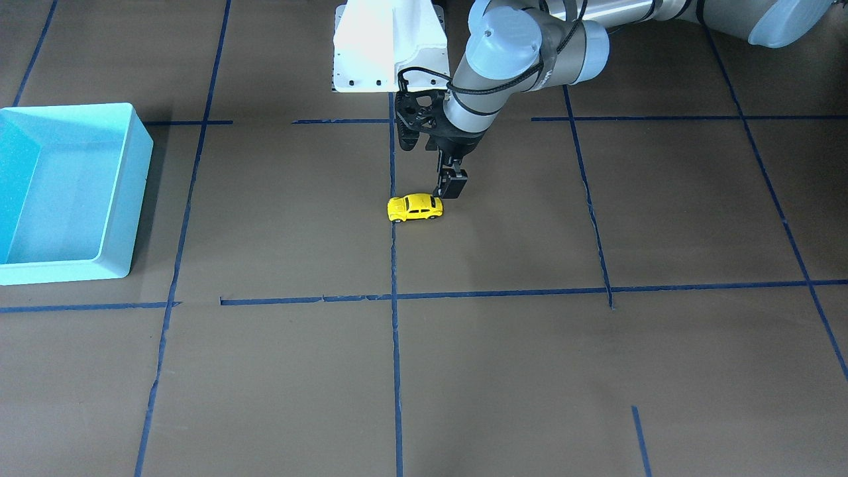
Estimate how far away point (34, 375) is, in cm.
75.2
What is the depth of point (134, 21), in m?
1.075
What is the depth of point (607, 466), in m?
0.728
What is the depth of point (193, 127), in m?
0.968
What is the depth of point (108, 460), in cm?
70.7
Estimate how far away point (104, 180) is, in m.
0.900
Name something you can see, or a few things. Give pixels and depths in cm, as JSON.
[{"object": "turquoise plastic bin", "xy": [75, 179], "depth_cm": 89.6}]
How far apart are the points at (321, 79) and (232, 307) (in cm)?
53.6
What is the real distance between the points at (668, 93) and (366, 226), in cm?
77.2
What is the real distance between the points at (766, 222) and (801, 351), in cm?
26.0
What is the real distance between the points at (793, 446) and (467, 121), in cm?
76.2
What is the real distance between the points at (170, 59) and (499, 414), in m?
1.026
